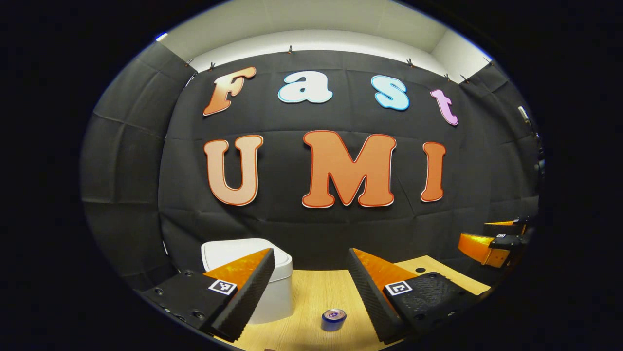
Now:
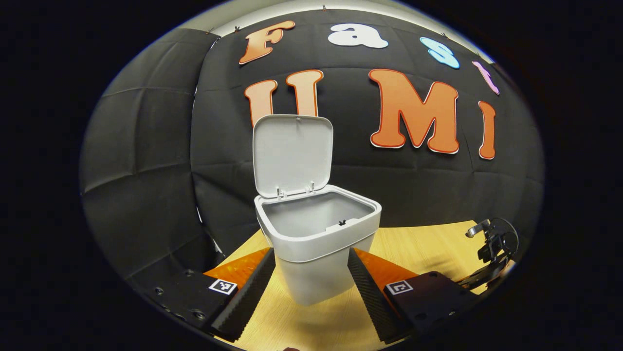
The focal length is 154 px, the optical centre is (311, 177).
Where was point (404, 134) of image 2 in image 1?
[333, 195]
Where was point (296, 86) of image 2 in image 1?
[242, 150]
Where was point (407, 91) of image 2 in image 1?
[338, 152]
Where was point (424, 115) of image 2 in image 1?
[354, 174]
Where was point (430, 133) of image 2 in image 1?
[360, 190]
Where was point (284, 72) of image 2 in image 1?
[236, 133]
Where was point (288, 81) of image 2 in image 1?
[236, 144]
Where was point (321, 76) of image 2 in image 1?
[261, 142]
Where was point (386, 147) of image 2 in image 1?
[317, 207]
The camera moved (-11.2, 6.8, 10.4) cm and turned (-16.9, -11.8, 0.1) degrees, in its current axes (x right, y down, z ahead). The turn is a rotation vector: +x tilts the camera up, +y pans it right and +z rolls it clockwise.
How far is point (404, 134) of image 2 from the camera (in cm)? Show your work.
Match in image 1: (333, 195)
Lens distortion: too large to triangulate
Depth ≈ 42.9 cm
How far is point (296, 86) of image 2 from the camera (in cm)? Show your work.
Match in image 1: (242, 150)
Lens distortion: too large to triangulate
Depth ≈ 47.3 cm
